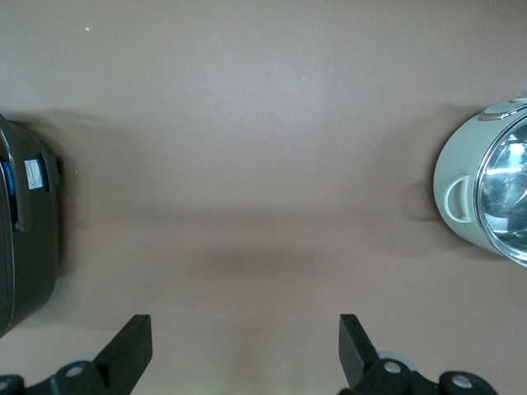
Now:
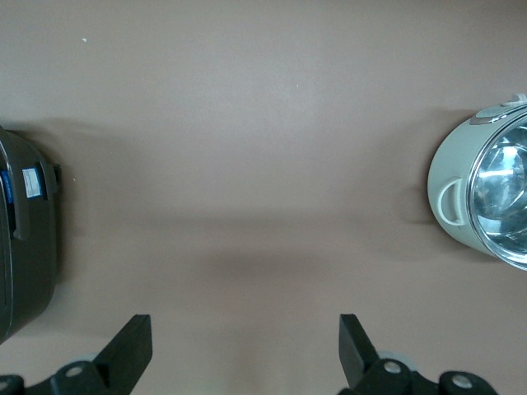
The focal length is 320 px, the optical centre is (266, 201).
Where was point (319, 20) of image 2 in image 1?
[326, 12]
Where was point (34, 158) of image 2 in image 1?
[37, 149]
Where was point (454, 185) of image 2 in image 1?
[462, 182]
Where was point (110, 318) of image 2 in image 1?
[112, 311]
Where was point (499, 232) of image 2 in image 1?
[506, 230]
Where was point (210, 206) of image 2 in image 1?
[213, 200]
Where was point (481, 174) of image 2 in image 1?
[488, 171]
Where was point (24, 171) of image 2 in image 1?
[26, 162]
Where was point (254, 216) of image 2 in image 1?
[257, 211]
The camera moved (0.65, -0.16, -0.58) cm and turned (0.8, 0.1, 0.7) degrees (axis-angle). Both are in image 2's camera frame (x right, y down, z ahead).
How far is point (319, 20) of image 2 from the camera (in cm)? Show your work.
Same point in image 1: (326, 12)
Lens distortion: small
Corrected for the turn = (326, 12) rotated by (-0.8, -0.1, -0.7) degrees = (323, 17)
Shift in x = 323 − 319 = 4 px, too small to triangulate
Estimated depth ≈ 53.8 cm
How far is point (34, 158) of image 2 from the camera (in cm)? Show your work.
Same point in image 1: (37, 149)
Lens distortion: small
Corrected for the turn = (37, 149) rotated by (-0.8, -0.1, -0.7) degrees = (36, 156)
Shift in x = 36 − 34 = 2 px, too small to triangulate
Estimated depth ≈ 51.4 cm
